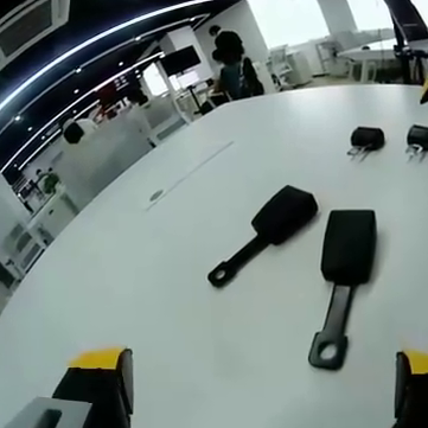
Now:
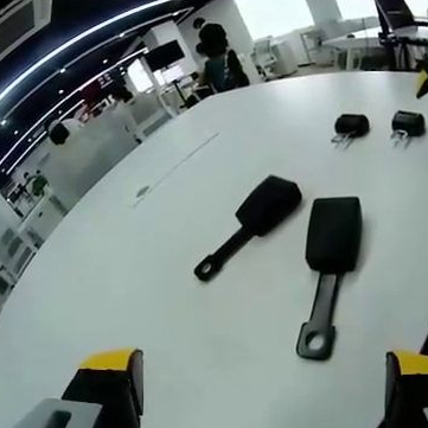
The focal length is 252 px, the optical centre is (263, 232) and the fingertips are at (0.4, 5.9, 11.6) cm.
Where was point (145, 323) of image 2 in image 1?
[153, 325]
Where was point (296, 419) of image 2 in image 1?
[306, 426]
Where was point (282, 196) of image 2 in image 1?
[298, 206]
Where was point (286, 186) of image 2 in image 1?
[302, 197]
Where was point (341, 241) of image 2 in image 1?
[356, 253]
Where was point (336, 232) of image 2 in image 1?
[351, 244]
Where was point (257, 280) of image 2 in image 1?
[271, 288]
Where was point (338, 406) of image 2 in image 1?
[348, 414]
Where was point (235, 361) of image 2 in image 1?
[245, 367]
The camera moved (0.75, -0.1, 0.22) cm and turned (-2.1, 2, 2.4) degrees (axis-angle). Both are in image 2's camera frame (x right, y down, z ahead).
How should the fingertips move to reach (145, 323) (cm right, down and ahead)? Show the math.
Same point in image 1: (153, 325)
Lens distortion: too large to triangulate
Depth by eye ≈ 26.8 cm
Right of the camera ≈ -14.4 cm
Down from the camera ≈ 11.0 cm
From the fingertips = (right, down, depth) − fingertips = (-14.4, 11.0, 26.8) − (0.4, 5.9, 11.6) = (-14.8, 5.1, 15.2) cm
If I closed now, would that point be between the fingertips? no
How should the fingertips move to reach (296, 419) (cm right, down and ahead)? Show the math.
Same point in image 1: (306, 426)
Lens distortion: too large to triangulate
Depth by eye ≈ 14.9 cm
Right of the camera ≈ 2.5 cm
Down from the camera ≈ 13.9 cm
From the fingertips = (right, down, depth) − fingertips = (2.5, 13.9, 14.9) − (0.4, 5.9, 11.6) = (2.1, 8.0, 3.3) cm
If I closed now, would that point be between the fingertips? no
